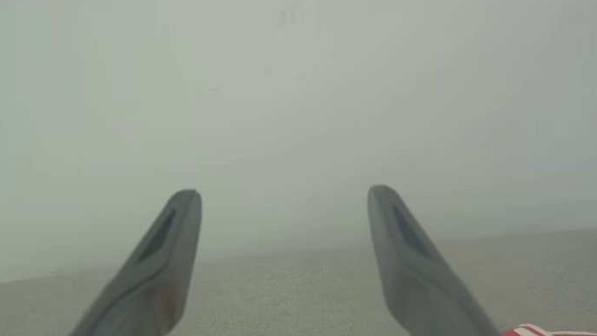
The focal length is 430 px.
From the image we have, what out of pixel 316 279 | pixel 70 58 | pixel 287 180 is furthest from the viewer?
pixel 287 180

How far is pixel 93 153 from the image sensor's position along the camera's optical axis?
571mm

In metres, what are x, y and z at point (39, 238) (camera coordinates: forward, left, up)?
(0.602, 0.371, -0.102)

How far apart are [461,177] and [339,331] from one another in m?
0.399

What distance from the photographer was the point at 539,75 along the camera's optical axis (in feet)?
2.022

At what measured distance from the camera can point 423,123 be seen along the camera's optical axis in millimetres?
615

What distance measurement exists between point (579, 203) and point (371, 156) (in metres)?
0.385

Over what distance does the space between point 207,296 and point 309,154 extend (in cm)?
27.1

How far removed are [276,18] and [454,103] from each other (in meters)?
0.281

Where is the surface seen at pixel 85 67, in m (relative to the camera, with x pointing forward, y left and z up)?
(0.534, 0.268, 0.126)

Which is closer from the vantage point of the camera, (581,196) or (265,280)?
(265,280)

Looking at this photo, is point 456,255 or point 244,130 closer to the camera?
point 456,255

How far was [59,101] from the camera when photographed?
1.779 ft

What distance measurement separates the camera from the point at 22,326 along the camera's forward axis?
36.7 centimetres

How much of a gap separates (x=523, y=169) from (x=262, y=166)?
413 millimetres

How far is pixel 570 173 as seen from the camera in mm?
680

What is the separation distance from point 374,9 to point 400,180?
0.250 m

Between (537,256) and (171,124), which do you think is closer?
(537,256)

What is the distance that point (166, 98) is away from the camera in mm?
559

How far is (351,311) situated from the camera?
366 mm

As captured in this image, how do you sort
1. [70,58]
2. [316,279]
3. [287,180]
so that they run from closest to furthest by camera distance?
1. [316,279]
2. [70,58]
3. [287,180]

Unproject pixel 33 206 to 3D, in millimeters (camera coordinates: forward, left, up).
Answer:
(584, 368, -53)

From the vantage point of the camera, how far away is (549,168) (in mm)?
671
